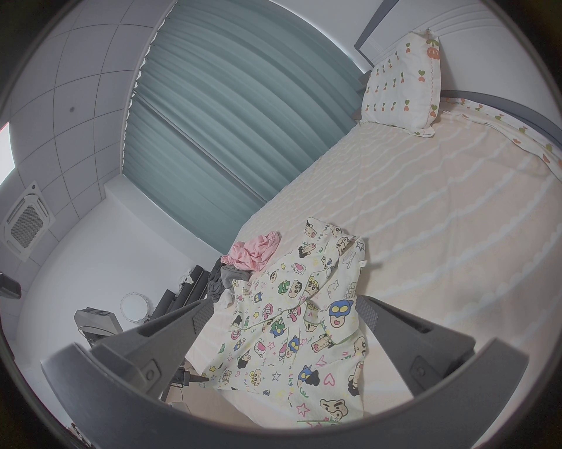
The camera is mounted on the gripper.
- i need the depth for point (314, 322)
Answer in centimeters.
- 28.3 cm
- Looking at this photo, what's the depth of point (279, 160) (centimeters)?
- 154.2 cm
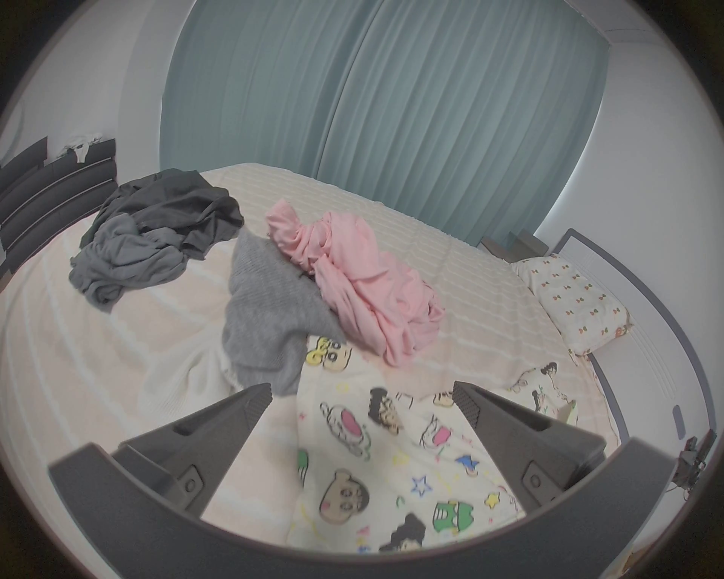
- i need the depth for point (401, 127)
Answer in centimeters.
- 96.9 cm
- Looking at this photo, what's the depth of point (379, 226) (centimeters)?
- 68.8 cm
